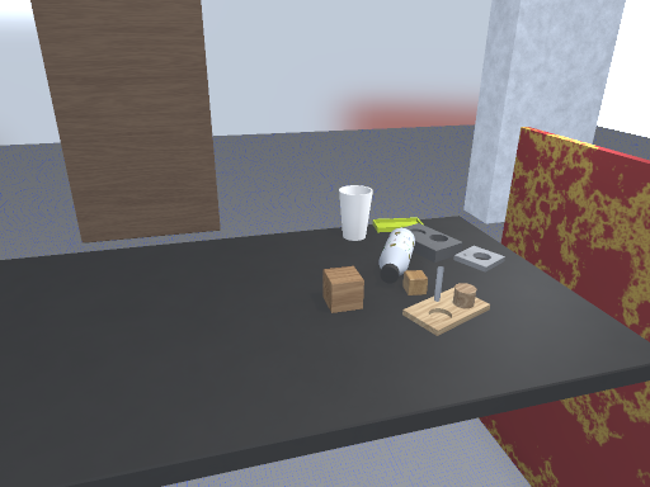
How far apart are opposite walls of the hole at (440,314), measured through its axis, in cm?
3.4 cm
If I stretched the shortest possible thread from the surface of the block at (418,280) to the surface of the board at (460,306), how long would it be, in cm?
2.0 cm
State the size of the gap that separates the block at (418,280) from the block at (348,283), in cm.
8.3 cm
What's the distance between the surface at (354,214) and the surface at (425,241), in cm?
14.5 cm
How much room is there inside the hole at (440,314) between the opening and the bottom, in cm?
0.7 cm
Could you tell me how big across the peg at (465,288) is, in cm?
3.2 cm
